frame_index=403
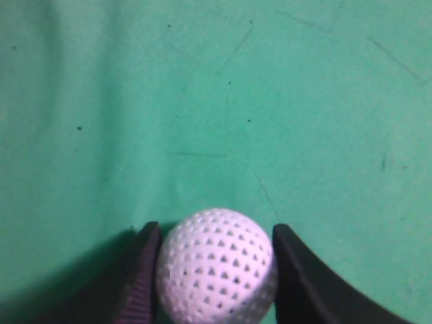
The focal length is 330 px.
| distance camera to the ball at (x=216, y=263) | 9.2 centimeters. |
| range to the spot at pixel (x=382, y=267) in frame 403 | 13.9 centimeters. |
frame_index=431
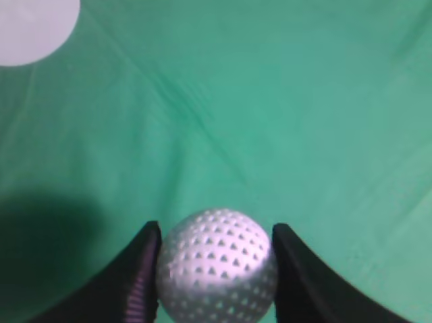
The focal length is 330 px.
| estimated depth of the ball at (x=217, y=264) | 9.2 centimeters. |
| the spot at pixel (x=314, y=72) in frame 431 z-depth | 29.6 centimeters. |
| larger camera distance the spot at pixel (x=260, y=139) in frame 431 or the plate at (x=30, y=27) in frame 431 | The plate at (x=30, y=27) in frame 431. |
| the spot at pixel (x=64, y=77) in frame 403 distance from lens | 15.6 centimeters. |
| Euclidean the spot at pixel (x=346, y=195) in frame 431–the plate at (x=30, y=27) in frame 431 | 33.4 centimeters. |
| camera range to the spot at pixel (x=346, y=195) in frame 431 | 25.9 centimeters. |
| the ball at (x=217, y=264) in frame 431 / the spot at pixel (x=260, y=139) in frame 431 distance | 19.5 centimeters. |
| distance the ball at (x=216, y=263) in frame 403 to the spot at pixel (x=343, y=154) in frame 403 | 8.6 centimeters. |
